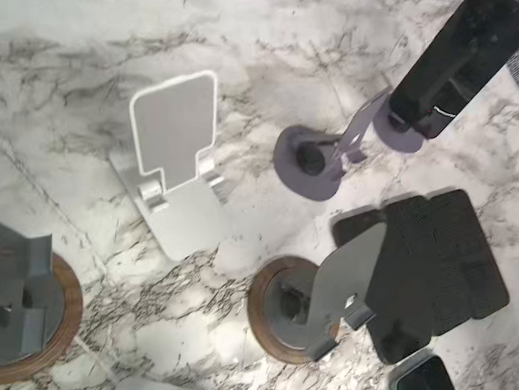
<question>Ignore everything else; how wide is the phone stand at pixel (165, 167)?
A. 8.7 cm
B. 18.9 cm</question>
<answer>A. 8.7 cm</answer>
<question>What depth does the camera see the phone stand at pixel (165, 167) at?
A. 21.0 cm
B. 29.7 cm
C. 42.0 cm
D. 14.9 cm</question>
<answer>B. 29.7 cm</answer>
